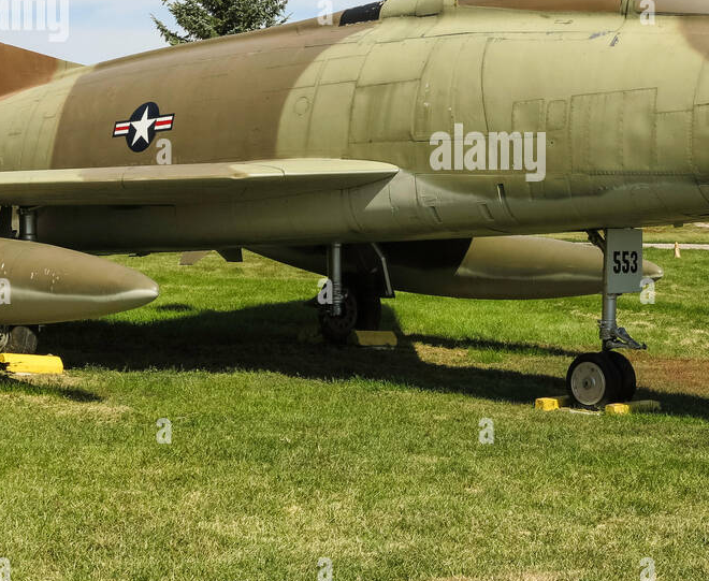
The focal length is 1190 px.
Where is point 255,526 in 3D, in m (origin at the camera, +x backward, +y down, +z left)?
(-7.29, 1.39, 0.58)

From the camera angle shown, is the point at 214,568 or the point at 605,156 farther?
the point at 605,156

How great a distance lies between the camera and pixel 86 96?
15.4 meters

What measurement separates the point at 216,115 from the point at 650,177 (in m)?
5.52

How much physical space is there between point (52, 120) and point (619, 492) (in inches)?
396

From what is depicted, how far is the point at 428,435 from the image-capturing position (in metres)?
9.97

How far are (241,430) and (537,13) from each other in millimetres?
4786

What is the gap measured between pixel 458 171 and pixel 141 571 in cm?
600

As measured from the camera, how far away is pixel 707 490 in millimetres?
8044

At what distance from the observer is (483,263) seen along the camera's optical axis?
15.4 metres

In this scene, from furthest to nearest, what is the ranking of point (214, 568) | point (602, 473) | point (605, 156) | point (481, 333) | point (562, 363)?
point (481, 333) > point (562, 363) > point (605, 156) > point (602, 473) > point (214, 568)

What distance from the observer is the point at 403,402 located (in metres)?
11.7

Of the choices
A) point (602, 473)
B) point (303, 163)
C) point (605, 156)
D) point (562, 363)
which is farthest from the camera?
point (562, 363)

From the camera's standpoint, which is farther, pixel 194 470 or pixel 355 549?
pixel 194 470

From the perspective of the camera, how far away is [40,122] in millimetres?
15710

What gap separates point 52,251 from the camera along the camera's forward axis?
39.0 feet

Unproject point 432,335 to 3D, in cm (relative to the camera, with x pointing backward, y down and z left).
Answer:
(-1751, 66, -115)

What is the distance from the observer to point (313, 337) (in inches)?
681

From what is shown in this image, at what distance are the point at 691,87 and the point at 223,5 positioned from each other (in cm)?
4463

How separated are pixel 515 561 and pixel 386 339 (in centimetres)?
1010

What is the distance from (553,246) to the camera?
609 inches

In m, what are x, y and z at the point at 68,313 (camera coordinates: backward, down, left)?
(-11.40, 0.19, 2.62)

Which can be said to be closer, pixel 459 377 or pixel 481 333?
pixel 459 377
